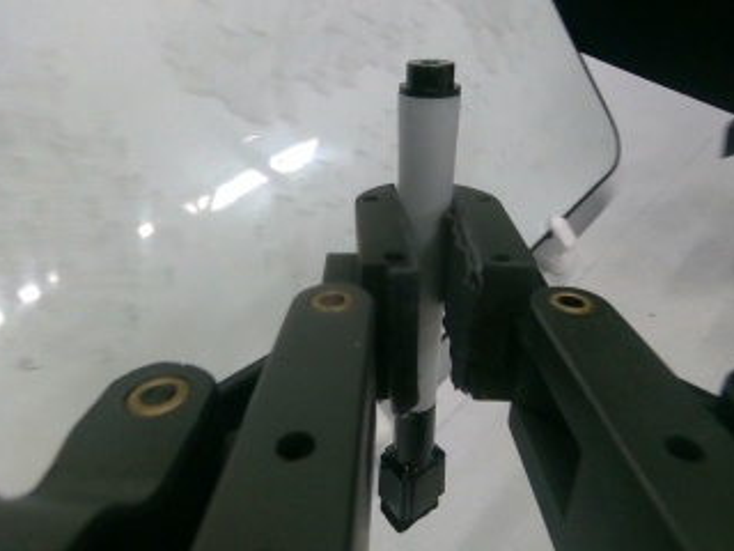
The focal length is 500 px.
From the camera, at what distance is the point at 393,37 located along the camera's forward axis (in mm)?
261

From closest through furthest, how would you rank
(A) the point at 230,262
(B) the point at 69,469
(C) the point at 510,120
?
(B) the point at 69,469 → (A) the point at 230,262 → (C) the point at 510,120

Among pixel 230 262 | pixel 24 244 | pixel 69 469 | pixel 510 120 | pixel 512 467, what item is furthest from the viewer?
pixel 510 120

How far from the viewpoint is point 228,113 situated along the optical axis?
0.210 metres

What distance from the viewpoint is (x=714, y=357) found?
0.917 ft

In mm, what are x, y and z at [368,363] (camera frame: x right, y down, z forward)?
(0, 12, 67)

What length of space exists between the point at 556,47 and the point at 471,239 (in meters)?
0.305

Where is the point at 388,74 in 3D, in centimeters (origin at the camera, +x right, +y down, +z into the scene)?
(1.2, -10.3, 25.6)

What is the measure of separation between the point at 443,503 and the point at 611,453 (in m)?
0.191

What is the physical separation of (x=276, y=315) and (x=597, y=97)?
0.288m

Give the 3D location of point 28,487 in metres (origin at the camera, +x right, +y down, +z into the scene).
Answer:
(-0.104, 0.066, 0.158)

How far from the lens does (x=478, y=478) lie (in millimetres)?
231

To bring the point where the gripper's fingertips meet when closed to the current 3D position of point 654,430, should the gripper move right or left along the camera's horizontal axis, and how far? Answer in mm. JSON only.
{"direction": "right", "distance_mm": 21}

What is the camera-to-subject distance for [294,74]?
0.750 ft

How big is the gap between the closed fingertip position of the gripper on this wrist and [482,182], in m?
0.186

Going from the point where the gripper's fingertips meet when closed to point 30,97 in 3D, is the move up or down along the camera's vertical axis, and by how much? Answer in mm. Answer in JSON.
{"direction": "up", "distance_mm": 57}

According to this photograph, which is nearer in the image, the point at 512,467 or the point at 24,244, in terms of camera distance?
the point at 24,244

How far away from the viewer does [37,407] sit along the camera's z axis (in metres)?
0.162

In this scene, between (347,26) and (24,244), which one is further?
(347,26)

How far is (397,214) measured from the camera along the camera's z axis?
100mm

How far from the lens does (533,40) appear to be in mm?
322

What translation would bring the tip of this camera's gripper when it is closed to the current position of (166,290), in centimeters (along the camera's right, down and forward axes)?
(-8.4, 1.0, 8.0)

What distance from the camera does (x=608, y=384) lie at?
0.059 m

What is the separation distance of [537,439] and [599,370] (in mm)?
22

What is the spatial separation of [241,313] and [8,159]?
93 mm

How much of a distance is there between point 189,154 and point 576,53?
0.285 m

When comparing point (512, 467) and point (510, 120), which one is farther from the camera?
point (510, 120)
